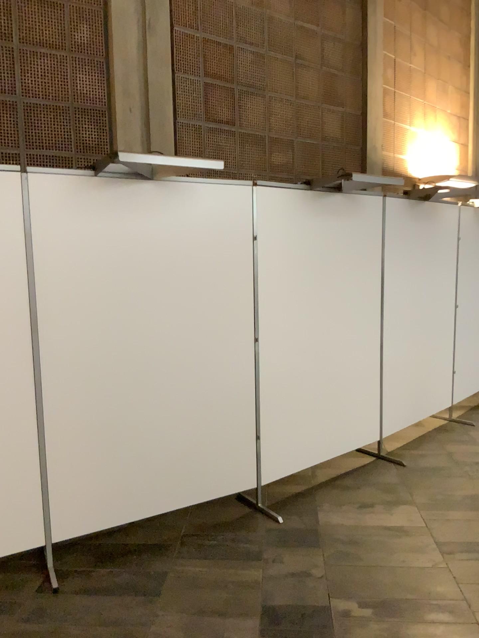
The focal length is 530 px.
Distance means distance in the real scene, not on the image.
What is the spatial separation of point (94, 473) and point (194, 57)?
94.8 inches

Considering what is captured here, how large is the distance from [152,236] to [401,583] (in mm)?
2068

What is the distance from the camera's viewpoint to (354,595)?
2.40 metres

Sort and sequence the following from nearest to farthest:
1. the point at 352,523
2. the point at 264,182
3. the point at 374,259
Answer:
the point at 352,523
the point at 264,182
the point at 374,259

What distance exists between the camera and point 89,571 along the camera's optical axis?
2627 mm

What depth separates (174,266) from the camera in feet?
9.36

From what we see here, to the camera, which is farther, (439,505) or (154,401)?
(439,505)

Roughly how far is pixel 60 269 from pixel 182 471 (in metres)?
1.30

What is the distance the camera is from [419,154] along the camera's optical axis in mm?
4605

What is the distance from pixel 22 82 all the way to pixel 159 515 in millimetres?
2426

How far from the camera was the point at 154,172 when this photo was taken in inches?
111

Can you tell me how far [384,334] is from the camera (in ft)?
13.0

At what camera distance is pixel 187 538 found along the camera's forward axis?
9.53 ft

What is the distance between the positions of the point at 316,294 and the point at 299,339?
32 centimetres

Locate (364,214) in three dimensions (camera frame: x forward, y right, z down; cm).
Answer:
(372, 86, -72)

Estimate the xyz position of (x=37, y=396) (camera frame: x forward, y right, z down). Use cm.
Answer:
(251, -95, 37)

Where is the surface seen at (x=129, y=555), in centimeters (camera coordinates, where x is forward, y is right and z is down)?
(275, -57, 123)

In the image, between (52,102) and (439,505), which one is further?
(439,505)

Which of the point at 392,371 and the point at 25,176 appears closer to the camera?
the point at 25,176

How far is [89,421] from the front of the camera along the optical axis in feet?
8.85

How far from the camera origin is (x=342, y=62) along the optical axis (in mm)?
3887

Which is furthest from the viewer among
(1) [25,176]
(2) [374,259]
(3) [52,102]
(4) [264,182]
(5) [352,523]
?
(2) [374,259]

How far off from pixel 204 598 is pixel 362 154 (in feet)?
10.6
